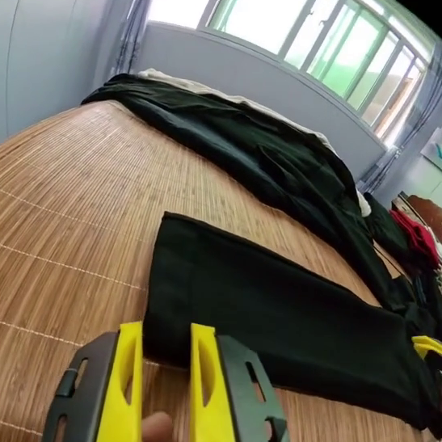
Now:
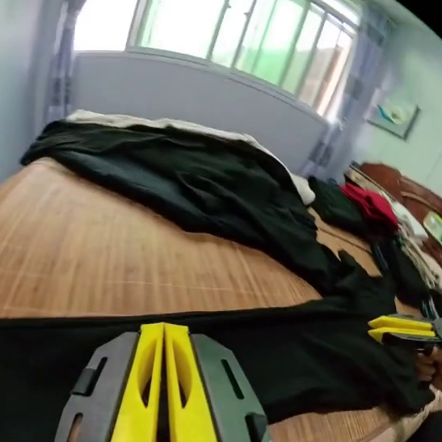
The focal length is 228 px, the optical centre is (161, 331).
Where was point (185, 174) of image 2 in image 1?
[265, 148]
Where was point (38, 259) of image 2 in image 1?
[106, 180]
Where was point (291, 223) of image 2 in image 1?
[357, 227]
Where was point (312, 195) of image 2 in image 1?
[368, 210]
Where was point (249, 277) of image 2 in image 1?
[321, 264]
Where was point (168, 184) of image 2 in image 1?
[245, 154]
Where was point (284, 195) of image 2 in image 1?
[348, 201]
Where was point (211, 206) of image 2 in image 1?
[291, 185]
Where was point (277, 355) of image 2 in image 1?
[354, 347]
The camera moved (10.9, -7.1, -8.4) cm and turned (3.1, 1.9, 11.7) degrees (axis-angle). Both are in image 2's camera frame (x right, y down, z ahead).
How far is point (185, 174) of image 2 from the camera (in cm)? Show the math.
Match in image 1: (265, 148)
Lens distortion: too large to triangulate
Depth by eye: about 70.6 cm
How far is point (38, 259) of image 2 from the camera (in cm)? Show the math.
Match in image 1: (106, 180)
Lens distortion: too large to triangulate
Depth by eye: about 45.7 cm
